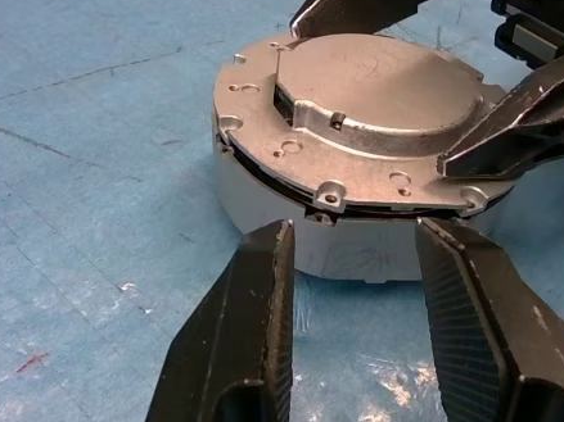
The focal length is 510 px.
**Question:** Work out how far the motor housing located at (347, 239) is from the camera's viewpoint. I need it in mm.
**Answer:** 126 mm.

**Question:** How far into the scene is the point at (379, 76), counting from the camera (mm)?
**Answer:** 143 mm.

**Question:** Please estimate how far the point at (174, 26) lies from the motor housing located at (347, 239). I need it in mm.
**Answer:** 171 mm.

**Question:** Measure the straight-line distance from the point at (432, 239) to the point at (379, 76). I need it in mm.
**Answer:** 69 mm.

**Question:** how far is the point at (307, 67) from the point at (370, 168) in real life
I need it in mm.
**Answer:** 39 mm.

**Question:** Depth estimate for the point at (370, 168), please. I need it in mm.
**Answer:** 126 mm.

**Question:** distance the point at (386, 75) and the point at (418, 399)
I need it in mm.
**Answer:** 90 mm.

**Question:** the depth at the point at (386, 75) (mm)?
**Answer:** 144 mm.

